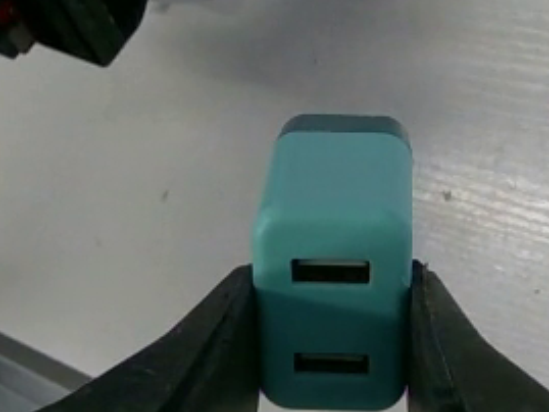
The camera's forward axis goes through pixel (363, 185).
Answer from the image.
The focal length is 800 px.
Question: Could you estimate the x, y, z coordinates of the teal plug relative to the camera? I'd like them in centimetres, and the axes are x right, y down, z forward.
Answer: -0.5, 0.8, 12.9

